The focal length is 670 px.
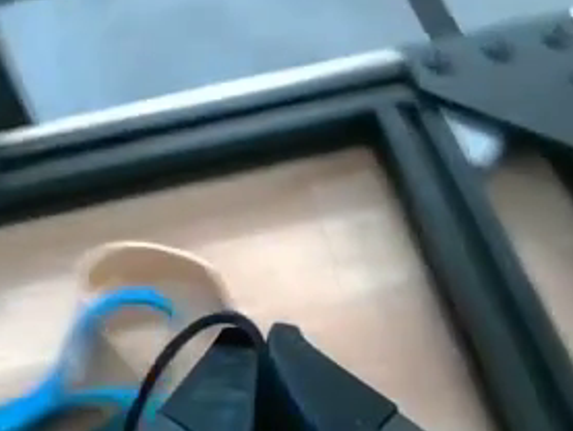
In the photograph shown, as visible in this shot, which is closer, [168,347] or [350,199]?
[168,347]

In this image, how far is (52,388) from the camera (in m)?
0.173

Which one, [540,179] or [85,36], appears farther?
[85,36]

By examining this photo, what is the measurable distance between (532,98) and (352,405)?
0.183 metres

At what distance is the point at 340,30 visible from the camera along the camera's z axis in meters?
1.586

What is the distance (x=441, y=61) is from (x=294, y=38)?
1.377 meters

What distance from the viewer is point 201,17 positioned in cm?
161.0

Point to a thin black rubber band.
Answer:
[164, 365]

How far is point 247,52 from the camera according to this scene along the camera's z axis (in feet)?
5.068

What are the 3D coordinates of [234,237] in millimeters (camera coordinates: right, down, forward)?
(-18, 7, 223)

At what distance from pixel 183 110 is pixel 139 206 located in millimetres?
37

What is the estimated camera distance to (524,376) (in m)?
0.182

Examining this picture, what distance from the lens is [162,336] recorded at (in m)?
0.190

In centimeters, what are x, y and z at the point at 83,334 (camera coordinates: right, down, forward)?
(-5.7, 3.3, 18.1)

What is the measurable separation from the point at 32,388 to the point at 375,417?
0.493ft

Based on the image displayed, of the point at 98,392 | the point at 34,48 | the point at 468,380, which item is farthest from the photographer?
the point at 34,48

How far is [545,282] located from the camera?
20.8 cm

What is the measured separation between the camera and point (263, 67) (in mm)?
1518
